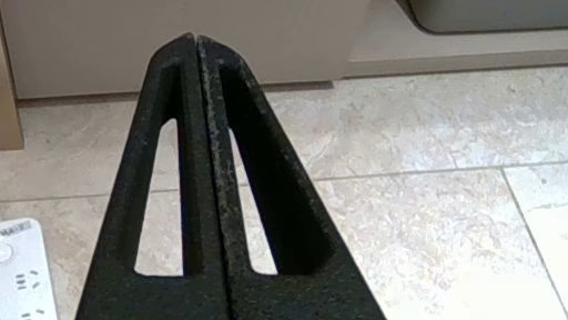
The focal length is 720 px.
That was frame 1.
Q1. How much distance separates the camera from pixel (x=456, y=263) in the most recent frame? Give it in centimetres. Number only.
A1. 83.8

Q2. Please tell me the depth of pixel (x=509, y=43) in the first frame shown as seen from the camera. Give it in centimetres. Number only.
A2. 98.3

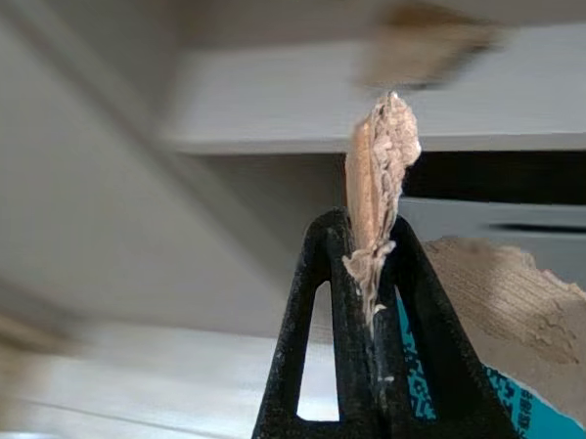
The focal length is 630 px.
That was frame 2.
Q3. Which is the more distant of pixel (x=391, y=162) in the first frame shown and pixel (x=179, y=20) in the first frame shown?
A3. pixel (x=391, y=162) in the first frame shown

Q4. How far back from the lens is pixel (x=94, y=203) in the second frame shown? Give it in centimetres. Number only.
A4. 44.1

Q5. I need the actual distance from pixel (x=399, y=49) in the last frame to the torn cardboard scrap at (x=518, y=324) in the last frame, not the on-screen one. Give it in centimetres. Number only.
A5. 22.6

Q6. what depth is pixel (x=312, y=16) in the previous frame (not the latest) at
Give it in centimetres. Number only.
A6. 81.0

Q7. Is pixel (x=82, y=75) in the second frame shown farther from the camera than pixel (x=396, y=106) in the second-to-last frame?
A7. no

